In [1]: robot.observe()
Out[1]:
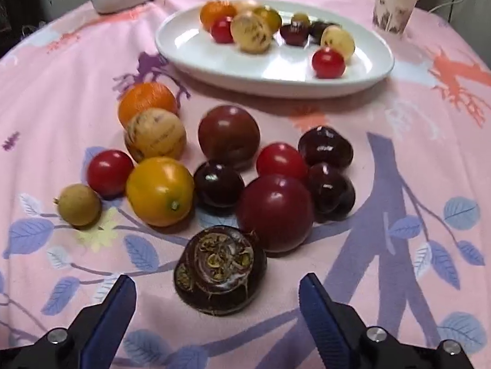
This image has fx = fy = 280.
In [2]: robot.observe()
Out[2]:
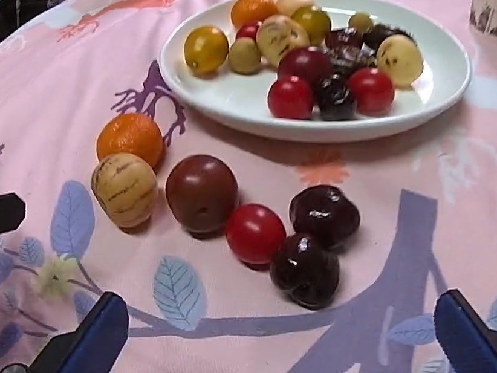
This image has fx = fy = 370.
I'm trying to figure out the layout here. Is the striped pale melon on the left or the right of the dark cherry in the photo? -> left
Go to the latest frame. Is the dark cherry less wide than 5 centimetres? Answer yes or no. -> yes
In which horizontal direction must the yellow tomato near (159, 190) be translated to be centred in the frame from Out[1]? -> right
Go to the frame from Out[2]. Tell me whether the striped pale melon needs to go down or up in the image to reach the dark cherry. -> down
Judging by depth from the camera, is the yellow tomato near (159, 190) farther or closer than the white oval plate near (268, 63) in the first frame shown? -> closer
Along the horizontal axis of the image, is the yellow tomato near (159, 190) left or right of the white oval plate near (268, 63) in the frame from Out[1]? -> left
